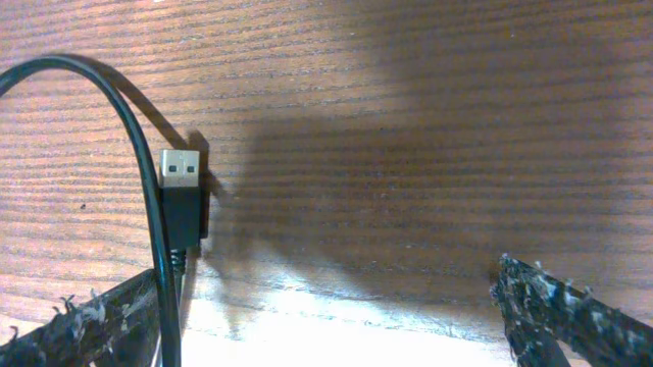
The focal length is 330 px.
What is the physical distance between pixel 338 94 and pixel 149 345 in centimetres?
8.9

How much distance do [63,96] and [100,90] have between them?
17 mm

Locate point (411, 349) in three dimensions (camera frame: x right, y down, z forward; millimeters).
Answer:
(29, 54, 107)

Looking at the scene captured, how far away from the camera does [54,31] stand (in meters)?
0.128

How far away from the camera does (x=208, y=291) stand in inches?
4.73

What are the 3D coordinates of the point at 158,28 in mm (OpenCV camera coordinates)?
(-60, -56, 119)

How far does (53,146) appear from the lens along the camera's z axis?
13.1cm

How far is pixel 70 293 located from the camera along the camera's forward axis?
133 millimetres

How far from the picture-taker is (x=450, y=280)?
0.338 feet

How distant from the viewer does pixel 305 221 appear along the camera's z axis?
0.112m

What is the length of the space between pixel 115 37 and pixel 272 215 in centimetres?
9.0

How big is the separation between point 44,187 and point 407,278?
0.478 feet

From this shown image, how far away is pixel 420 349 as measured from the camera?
10.6 cm

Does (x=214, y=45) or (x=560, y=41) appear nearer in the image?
(x=560, y=41)

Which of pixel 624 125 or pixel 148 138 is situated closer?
pixel 624 125

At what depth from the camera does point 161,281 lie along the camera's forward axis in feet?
0.298

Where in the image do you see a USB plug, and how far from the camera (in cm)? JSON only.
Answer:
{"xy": [183, 199], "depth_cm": 10.6}
